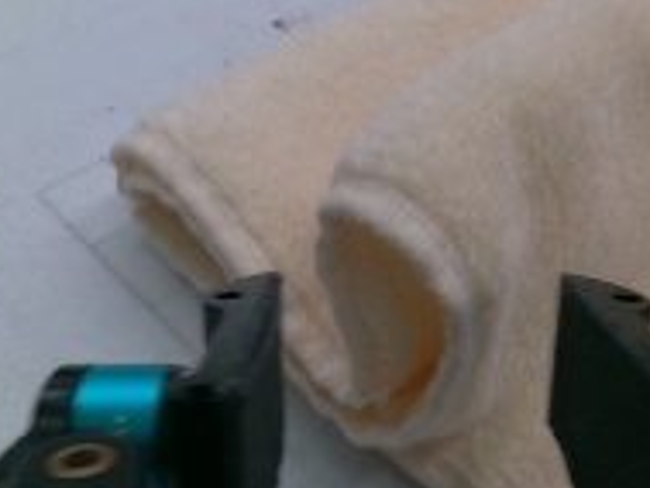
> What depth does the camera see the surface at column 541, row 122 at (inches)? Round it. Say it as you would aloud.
Five inches.
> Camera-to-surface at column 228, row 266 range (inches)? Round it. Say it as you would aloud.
Six inches.
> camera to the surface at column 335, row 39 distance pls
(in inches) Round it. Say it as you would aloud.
Eight inches.
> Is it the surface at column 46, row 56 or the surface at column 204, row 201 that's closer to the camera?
The surface at column 204, row 201.
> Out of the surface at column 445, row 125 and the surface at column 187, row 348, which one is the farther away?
The surface at column 187, row 348.
